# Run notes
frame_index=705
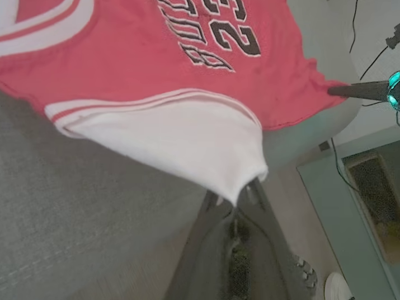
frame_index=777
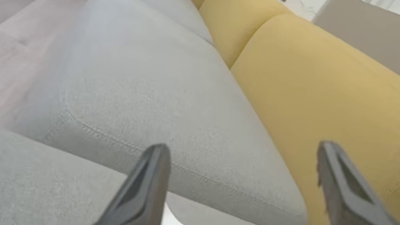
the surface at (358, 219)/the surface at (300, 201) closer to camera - the surface at (358, 219)
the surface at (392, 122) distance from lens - 754 mm
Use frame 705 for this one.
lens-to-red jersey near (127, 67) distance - 202 mm
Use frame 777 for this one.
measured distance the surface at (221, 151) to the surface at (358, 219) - 634 mm
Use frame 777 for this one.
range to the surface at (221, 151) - 707 mm
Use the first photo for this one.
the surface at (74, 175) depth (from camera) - 197 mm
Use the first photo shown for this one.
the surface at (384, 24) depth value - 848 mm
